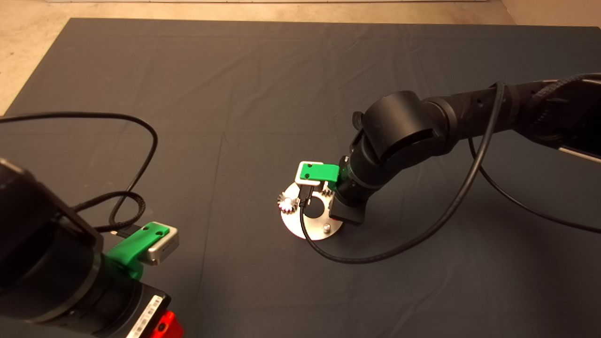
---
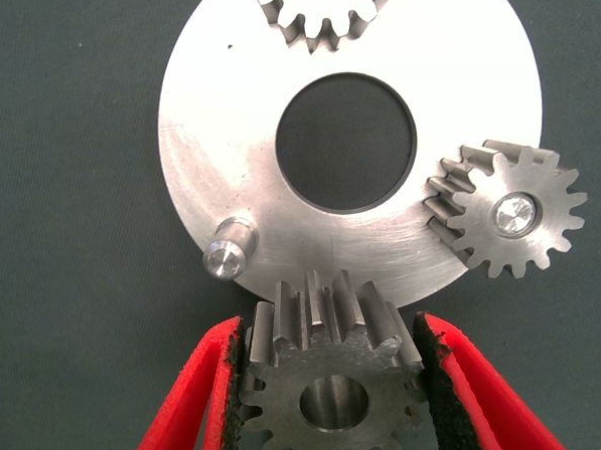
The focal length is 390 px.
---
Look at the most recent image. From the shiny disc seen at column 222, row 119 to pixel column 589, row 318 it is one hundred sixty-nine millimetres.
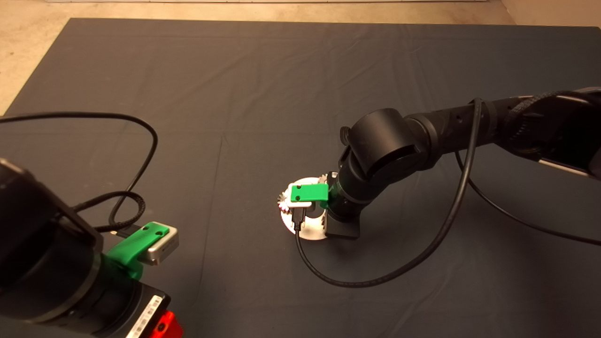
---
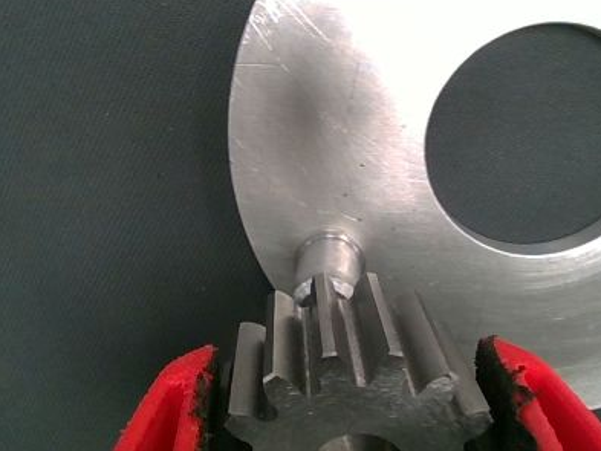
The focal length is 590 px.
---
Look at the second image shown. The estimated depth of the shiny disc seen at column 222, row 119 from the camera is one hundred thirty-five millimetres.
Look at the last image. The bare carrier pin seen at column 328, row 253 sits one hundred twenty-four millimetres from the camera.
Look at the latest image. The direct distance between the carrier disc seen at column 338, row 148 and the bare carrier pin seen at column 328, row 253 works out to twenty-two millimetres.
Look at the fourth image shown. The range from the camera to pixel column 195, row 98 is one hundred thirty millimetres.
